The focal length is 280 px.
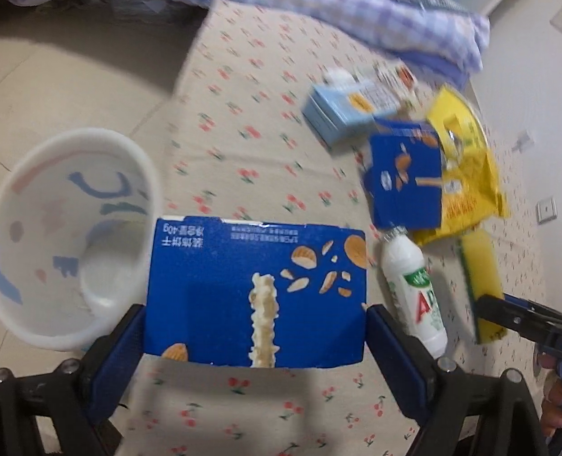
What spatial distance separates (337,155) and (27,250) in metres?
0.332

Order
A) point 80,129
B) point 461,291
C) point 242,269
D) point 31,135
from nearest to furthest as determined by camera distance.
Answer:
point 242,269 → point 80,129 → point 461,291 → point 31,135

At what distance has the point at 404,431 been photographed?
18.3cm

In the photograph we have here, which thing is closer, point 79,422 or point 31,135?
point 79,422

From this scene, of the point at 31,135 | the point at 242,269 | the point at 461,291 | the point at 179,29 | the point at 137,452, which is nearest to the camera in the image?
the point at 242,269

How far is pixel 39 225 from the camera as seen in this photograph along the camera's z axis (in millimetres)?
214

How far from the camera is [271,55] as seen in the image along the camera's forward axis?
286 mm

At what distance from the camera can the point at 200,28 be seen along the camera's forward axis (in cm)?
71.8

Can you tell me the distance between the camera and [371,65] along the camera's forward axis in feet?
1.158

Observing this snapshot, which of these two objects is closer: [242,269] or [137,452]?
[242,269]

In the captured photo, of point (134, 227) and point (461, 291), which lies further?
point (134, 227)

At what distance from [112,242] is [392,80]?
1.460 ft

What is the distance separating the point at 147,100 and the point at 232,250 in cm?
63.8

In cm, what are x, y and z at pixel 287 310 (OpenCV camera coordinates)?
(0.3, 3.1, 10.3)

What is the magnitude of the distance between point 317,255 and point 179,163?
5.95 inches

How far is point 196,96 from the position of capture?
0.238 m

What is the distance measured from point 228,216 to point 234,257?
0.104 meters

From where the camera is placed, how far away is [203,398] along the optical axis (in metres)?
0.154

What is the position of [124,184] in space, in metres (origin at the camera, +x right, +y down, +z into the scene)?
(-0.165, -0.048, 0.260)

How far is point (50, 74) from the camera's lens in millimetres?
487

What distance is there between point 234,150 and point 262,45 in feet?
0.578

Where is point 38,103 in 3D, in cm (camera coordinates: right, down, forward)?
(-61.8, -33.3, 45.3)

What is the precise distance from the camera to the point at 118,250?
1.115 feet
